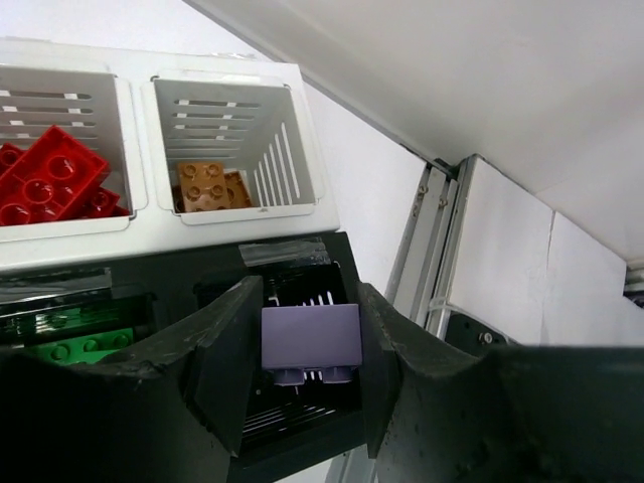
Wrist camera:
For alignment with the red lego at x=47, y=185, what lateral step should the arm take (mm)? Answer: 133 millimetres left.
Looking at this photo, what's the depth of the red lego at x=47, y=185 (mm)? Answer: 198 millimetres.
